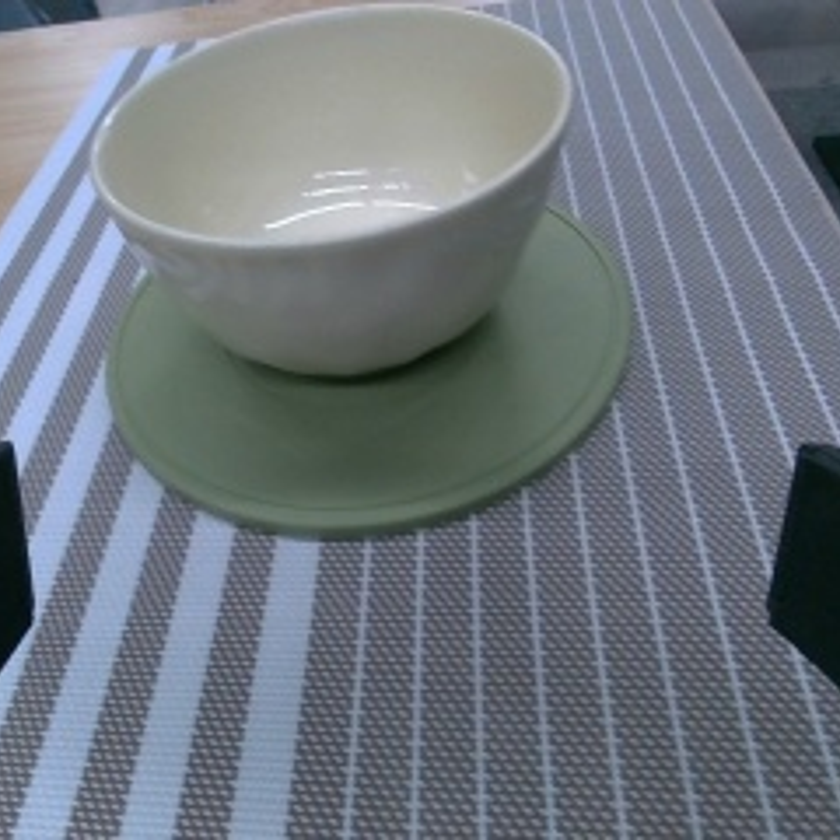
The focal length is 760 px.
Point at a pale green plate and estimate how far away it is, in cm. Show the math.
Location: (379, 453)
Edges: (119, 431), (627, 346)
Span in the image = √((627 - 119)² + (431 - 346)²) = 515 px
Actual span ≈ 14.4 cm
Distance = focal length · actual span / span in the image = 760 · 14.4 / 515 = 21.3 cm
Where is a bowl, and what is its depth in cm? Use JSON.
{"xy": [323, 166], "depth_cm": 25.0}
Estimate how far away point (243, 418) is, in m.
0.214
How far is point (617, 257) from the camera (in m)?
0.243
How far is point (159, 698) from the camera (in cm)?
16.9
